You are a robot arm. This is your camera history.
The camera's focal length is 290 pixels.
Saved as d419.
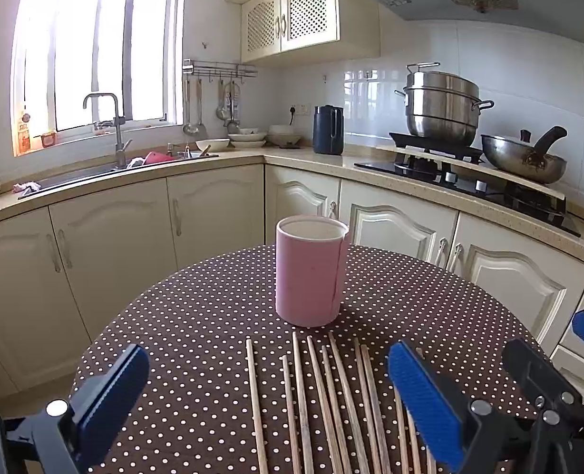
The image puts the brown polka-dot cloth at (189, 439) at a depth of 0.18 m.
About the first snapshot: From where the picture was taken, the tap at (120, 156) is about 1.16 m away.
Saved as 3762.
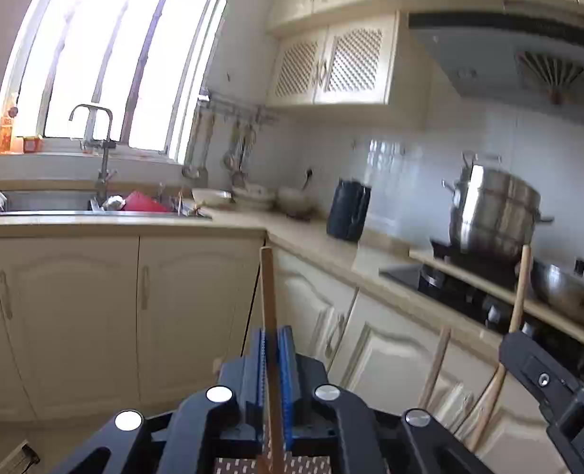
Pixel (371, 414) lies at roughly 0.07 m from the camera.
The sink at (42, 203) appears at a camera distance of 0.84 m.
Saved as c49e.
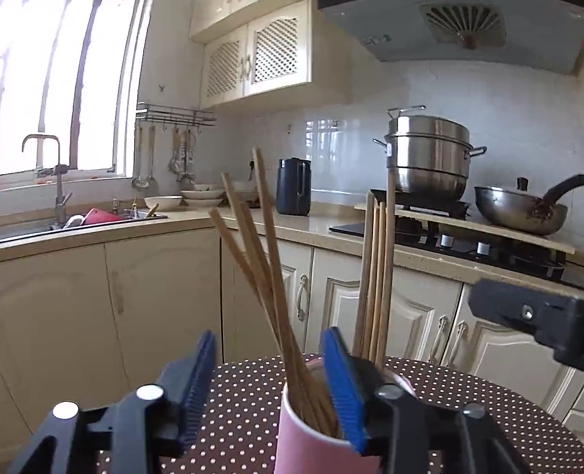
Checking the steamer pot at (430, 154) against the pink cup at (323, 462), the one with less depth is the pink cup.
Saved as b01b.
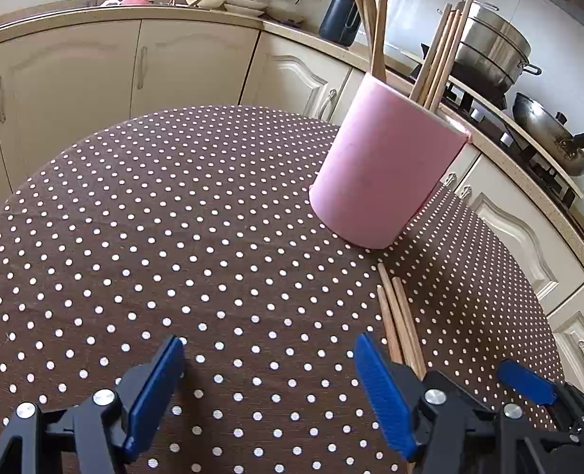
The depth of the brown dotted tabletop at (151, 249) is 0.15 m.
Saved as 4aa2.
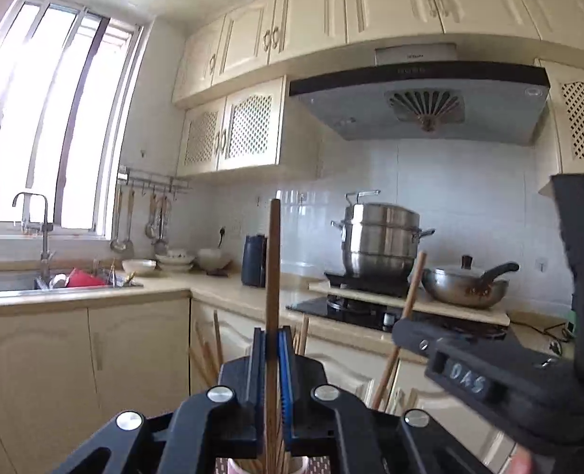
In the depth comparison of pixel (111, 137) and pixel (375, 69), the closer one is pixel (375, 69).
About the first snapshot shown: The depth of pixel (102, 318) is 0.89 m.
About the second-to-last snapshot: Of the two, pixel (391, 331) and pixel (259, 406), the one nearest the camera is pixel (259, 406).
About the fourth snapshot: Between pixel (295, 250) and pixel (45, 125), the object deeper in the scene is pixel (45, 125).
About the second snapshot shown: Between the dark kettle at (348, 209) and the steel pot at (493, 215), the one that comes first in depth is the steel pot.
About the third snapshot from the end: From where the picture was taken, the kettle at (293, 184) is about 1.15 m away.
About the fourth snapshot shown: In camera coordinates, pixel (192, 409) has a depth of 0.10 m.
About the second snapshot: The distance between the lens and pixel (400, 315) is 0.64 m.
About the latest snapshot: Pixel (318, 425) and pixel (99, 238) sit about 1.58 m from each other.
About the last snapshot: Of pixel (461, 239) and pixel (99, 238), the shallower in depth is pixel (461, 239).
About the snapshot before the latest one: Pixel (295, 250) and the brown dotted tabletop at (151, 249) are 0.09 m apart.
